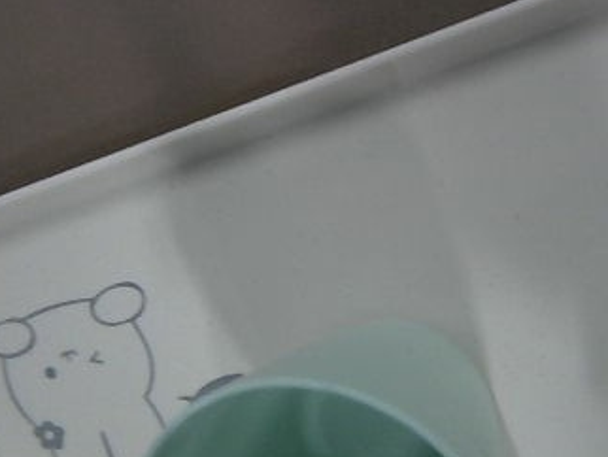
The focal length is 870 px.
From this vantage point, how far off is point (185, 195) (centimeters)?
28.6 cm
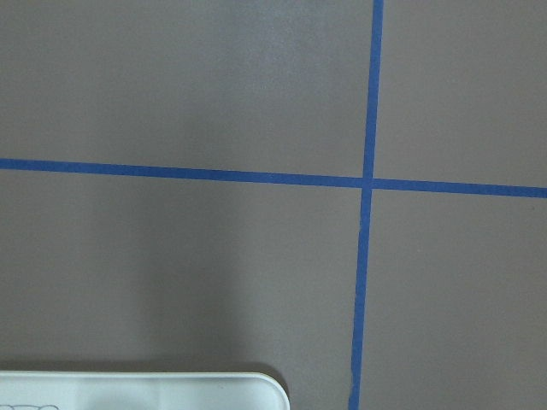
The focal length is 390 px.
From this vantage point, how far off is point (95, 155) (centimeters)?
37.9 cm
